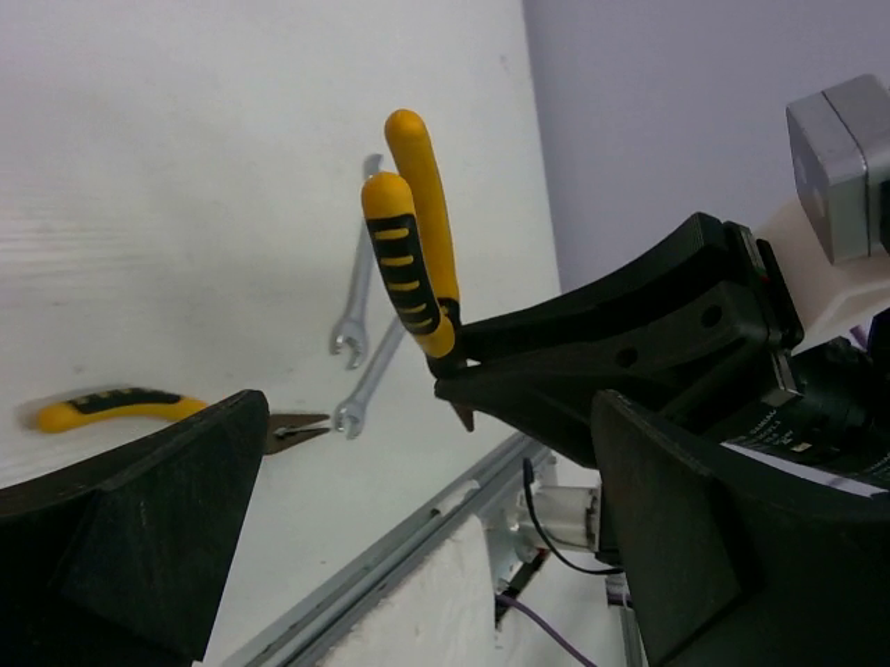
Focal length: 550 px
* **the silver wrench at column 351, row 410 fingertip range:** 230 millimeters.
